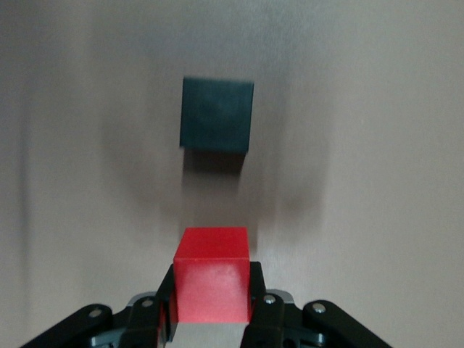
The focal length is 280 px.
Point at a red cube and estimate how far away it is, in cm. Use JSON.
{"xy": [212, 259], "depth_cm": 12.6}
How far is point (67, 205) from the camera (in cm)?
17.8
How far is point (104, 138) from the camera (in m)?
0.17
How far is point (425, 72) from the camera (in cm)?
16.8
